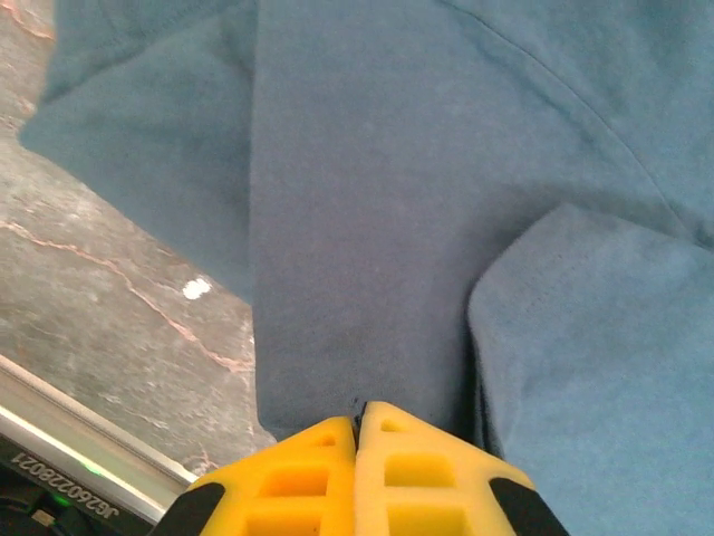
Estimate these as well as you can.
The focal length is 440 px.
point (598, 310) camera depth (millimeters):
150
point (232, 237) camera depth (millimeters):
157
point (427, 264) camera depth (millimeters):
151
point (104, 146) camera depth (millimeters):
145
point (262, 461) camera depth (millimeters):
71
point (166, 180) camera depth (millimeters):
150
